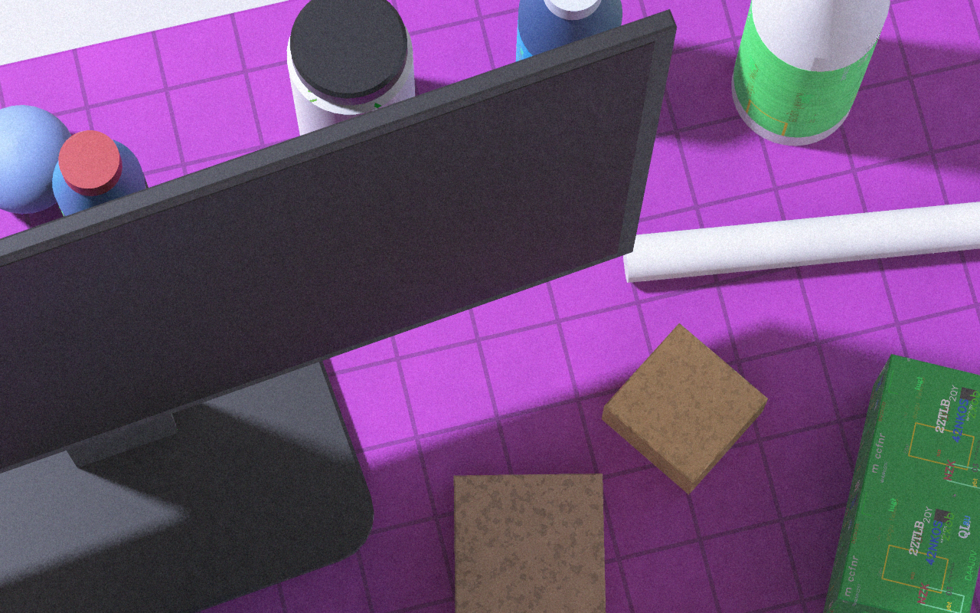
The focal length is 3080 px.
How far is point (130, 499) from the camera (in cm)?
158.1
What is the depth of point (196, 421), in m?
1.591
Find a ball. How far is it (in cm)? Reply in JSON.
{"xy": [28, 158], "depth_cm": 157.9}
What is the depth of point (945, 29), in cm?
165.8
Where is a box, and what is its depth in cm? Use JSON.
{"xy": [684, 408], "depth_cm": 157.1}
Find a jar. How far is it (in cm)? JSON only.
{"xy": [347, 60], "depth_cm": 150.9}
